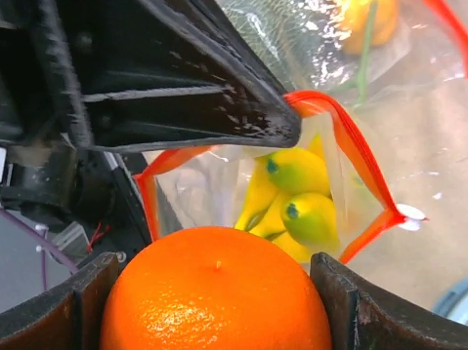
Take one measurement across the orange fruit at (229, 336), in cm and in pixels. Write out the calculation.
Physical size ≈ 6.7 cm
Endpoints: (102, 336), (330, 336)
Size in pixels = 330 − 102 = 228 px
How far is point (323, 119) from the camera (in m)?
0.152
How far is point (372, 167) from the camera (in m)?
0.169
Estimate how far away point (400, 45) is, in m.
0.384
